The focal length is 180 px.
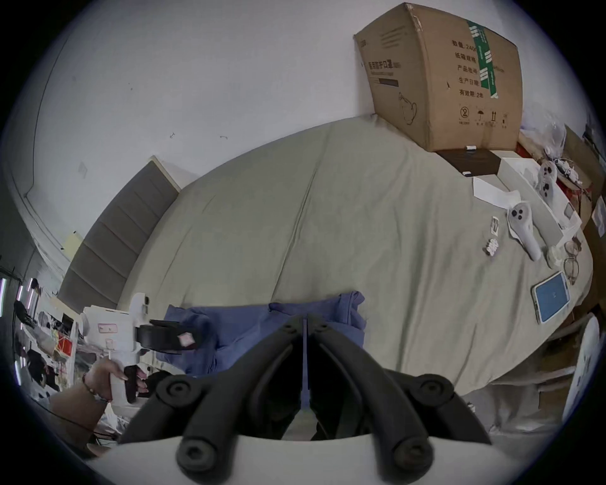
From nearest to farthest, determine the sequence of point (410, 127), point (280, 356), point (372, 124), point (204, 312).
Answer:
point (280, 356)
point (204, 312)
point (410, 127)
point (372, 124)

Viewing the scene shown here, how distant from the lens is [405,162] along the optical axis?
1.431ft

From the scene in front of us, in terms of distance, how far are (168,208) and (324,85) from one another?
1.299 metres

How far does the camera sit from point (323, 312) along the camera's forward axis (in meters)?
0.249

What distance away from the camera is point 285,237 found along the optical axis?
40.4cm

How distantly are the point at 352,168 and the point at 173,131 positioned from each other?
1.204 m

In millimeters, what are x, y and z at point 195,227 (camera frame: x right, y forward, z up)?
(-418, 617, 60)

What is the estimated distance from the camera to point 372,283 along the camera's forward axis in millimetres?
272

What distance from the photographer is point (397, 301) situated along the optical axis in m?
0.241

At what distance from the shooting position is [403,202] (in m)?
0.350

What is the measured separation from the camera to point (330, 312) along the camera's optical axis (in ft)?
0.795

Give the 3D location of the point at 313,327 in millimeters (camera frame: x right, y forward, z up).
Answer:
(6, 90, -46)

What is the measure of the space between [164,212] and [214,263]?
0.988 m

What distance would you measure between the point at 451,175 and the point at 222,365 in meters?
0.683

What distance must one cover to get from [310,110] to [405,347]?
1.110 metres

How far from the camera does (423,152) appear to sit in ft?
1.455

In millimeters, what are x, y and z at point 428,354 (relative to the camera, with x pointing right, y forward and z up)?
(174, 176, -154)

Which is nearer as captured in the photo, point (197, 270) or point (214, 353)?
point (214, 353)

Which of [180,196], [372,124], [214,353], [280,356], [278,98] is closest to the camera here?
[280,356]

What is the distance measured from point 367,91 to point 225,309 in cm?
118.8

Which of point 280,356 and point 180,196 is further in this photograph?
point 180,196

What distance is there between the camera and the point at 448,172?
0.358 meters

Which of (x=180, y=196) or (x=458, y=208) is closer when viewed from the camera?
(x=458, y=208)
